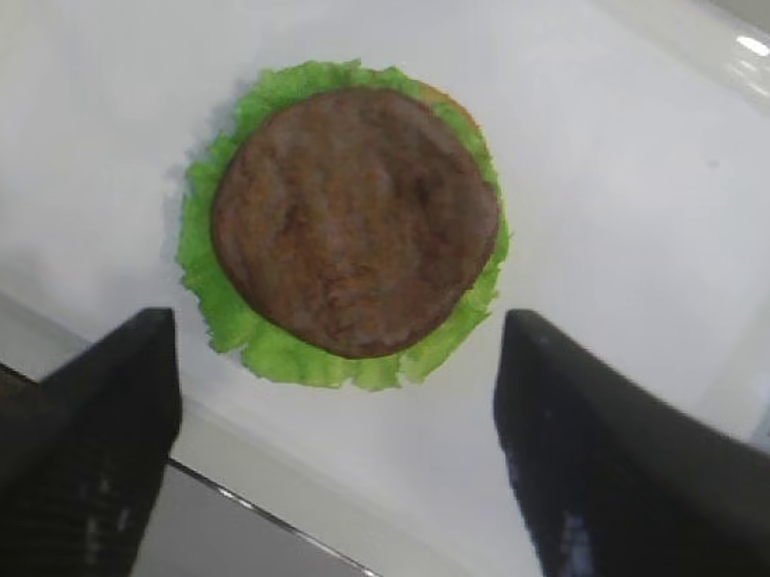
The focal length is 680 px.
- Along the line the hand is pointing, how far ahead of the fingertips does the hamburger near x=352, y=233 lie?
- About 109 mm along the axis.
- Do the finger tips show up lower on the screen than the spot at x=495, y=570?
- No.
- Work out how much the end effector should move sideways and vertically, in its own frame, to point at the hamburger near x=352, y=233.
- It's 4 mm right and 21 mm down in the gripper's frame.
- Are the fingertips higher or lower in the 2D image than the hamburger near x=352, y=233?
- The fingertips are lower in the 2D image.
